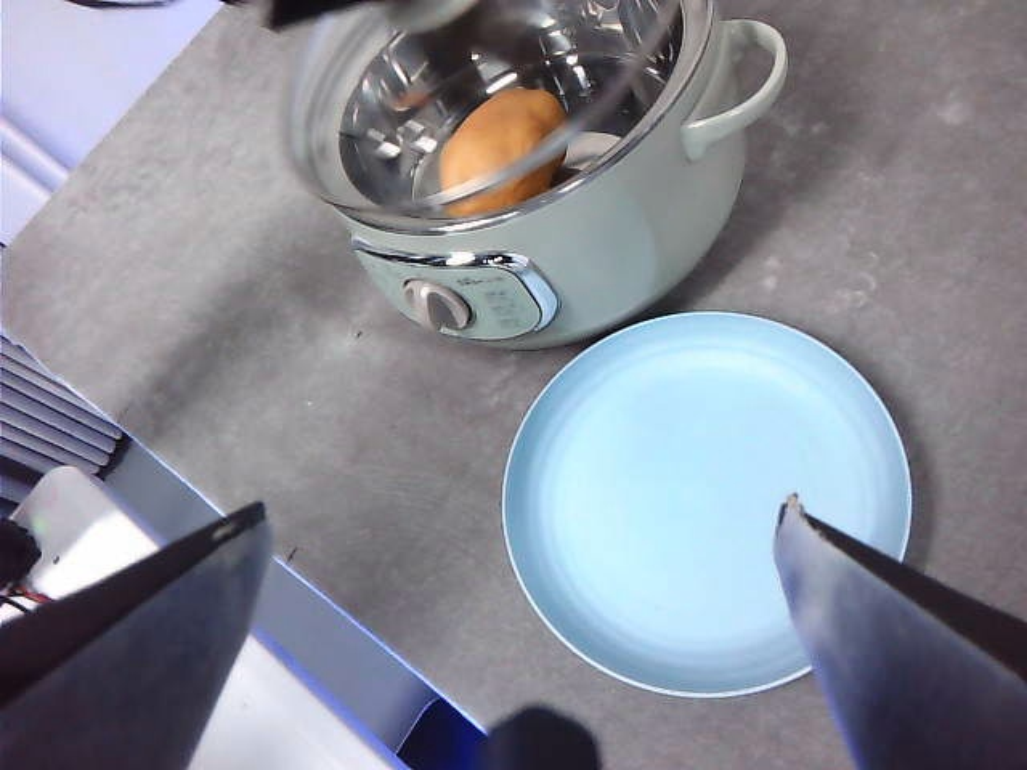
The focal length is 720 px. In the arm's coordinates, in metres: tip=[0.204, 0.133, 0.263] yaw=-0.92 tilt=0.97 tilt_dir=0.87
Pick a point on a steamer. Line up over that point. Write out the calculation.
Steamer: pixel (626, 225)
Spot straight below the gripper: (686, 715)
Gap right in the image ~ 0.007 m, ignoring height (the point only appears left of the landing spot because of the viewpoint)
Gap up in the image ~ 0.210 m
Image right, in the arm's axes = (cos(yaw), sin(yaw)) = (cos(-0.92), sin(-0.92)) = (0.606, -0.796)
Image up, in the arm's axes = (-sin(yaw), cos(yaw)) = (0.796, 0.606)
Move = gap right * image right + gap up * image up = 0.007 * (0.606, -0.796) + 0.210 * (0.796, 0.606) = (0.171, 0.122) m
Goal = tip + move = (0.204, 0.133) + (0.171, 0.122) = (0.375, 0.255) m
Length of the move = sqrt(0.171**2 + 0.122**2) = 0.210 m
Lined up already (within 0.02 m)? 0.210 >= 0.02, so no
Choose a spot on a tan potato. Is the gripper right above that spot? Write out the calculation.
Tan potato: pixel (501, 148)
Spot straight below the gripper: (686, 715)
Gap right in the image ~ -0.058 m
Gap up in the image ~ 0.279 m
Image right, in the arm's axes = (cos(yaw), sin(yaw)) = (cos(-0.92), sin(-0.92)) = (0.606, -0.796)
Image up, in the arm's axes = (-sin(yaw), cos(yaw)) = (0.796, 0.606)
Move = gap right * image right + gap up * image up = -0.058 * (0.606, -0.796) + 0.279 * (0.796, 0.606) = (0.187, 0.215) m
Goal = tip + move = (0.204, 0.133) + (0.187, 0.215) = (0.391, 0.348) m
Length of the move = sqrt(0.187**2 + 0.215**2) = 0.285 m
Lined up (within 0.02 m)? 0.285 >= 0.02, so no
